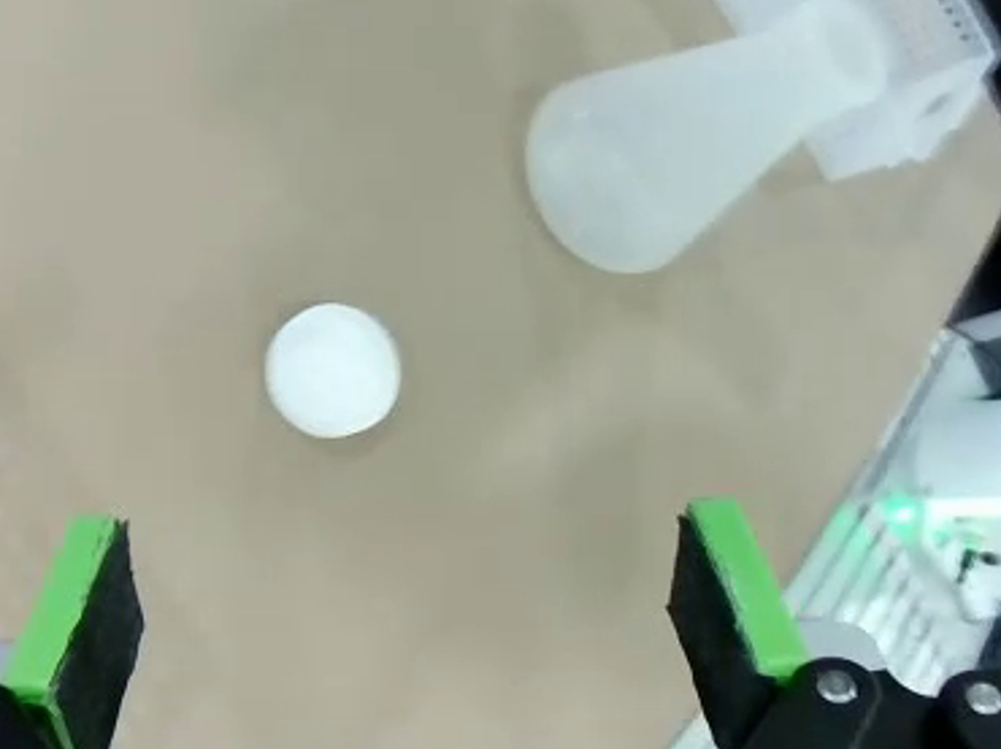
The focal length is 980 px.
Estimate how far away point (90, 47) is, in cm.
37.8
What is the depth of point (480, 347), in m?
0.431
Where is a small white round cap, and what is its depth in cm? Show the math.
Position in the image: (331, 366)
Edges: (332, 304), (332, 439)
Span in the image = 439 − 304 = 135 px
Actual span ≈ 5.4 cm
Distance = focal length × actual span ÷ span in the image = 980 × 5.4 ÷ 135 = 39.2 cm
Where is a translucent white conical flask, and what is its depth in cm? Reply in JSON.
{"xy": [696, 136], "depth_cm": 41.7}
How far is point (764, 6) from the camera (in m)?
0.570
